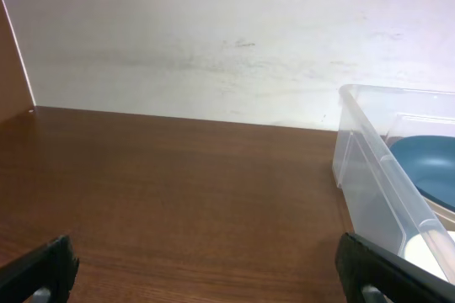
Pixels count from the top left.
Is the container at 387,114 within a radius of 70 cm around the gripper fingertips?
A. No
B. Yes
B.
